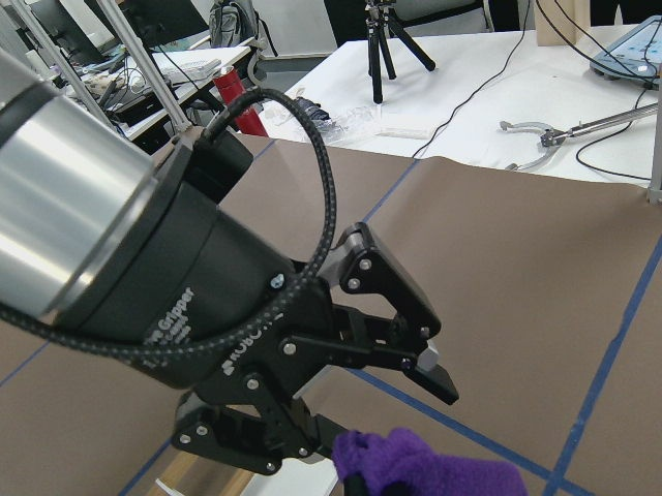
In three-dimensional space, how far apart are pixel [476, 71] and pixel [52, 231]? 124.7 cm
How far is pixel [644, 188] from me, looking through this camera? 62.6 cm
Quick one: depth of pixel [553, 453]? 44.5 cm
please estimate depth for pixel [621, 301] 52.8 cm
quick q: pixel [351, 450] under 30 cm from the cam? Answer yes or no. yes
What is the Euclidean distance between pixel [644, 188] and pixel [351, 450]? 63.4 cm
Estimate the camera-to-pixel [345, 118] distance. 127.8 cm
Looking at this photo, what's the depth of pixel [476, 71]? 123.4 cm
